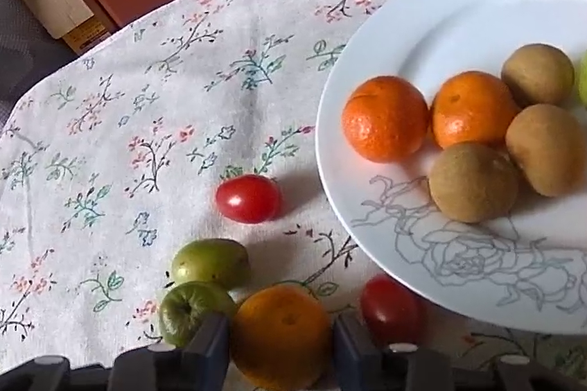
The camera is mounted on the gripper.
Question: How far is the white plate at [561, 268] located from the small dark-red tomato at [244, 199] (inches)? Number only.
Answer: 5

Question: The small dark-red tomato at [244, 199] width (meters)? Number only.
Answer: 0.02

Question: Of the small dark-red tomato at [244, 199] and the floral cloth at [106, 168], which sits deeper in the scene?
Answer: floral cloth

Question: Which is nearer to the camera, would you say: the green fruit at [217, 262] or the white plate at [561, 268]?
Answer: white plate

